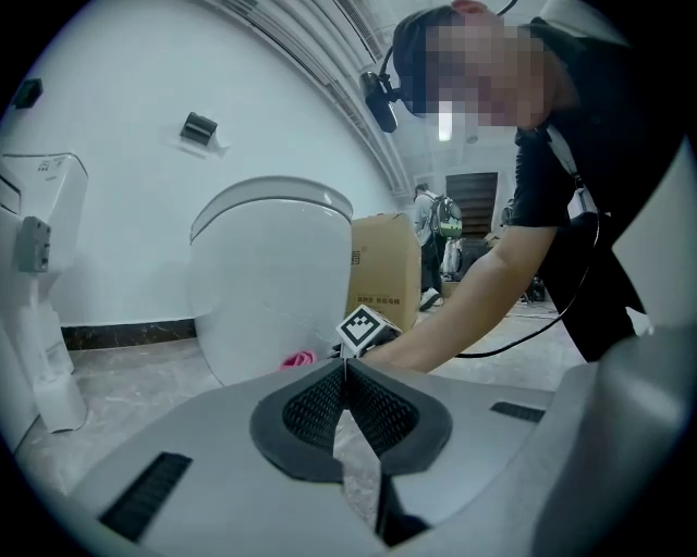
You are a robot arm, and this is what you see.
Quick one: depth of the spot at pixel (386, 405)?
A. 4.9 inches
B. 0.7 inches
C. 1.4 inches
D. 2.6 inches
D
Let me check the distance from the spot at pixel (323, 140) to the spot at pixel (394, 262).
A. 55.8 inches
B. 114.6 inches
C. 235.3 inches
A
Can you tell how far the spot at pixel (216, 180) is from the camera?
A. 107.7 inches
B. 25.9 inches
C. 41.7 inches
D. 67.0 inches
B
i need the depth for the spot at pixel (418, 152)
A. 300.7 inches
B. 524.0 inches
C. 99.0 inches
D. 172.5 inches
C
